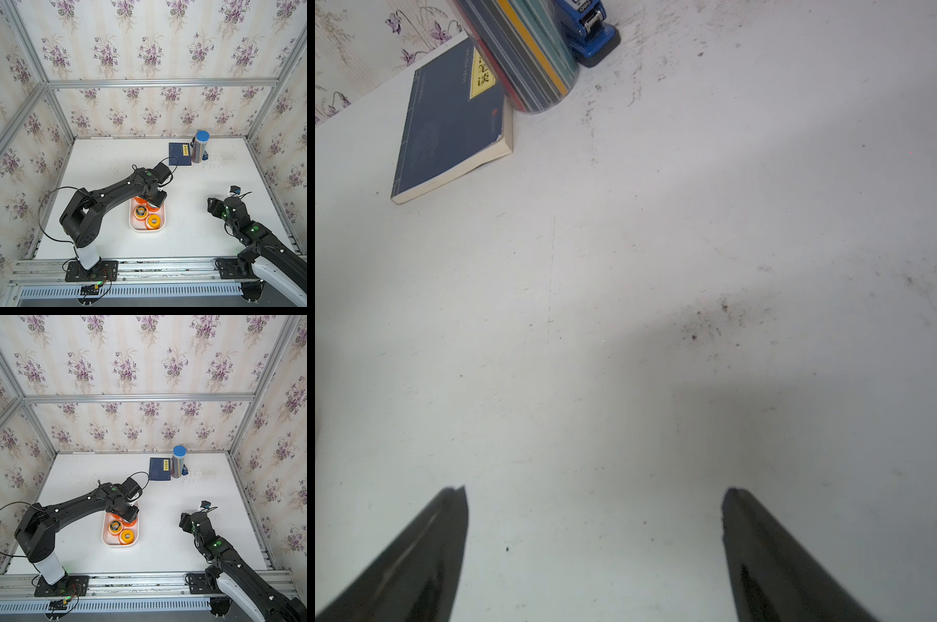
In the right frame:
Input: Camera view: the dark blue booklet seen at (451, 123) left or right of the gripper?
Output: Hmm, left.
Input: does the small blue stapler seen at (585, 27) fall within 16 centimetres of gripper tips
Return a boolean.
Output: False
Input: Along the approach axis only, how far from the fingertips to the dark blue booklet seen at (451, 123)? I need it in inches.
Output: Roughly 12.1 inches.
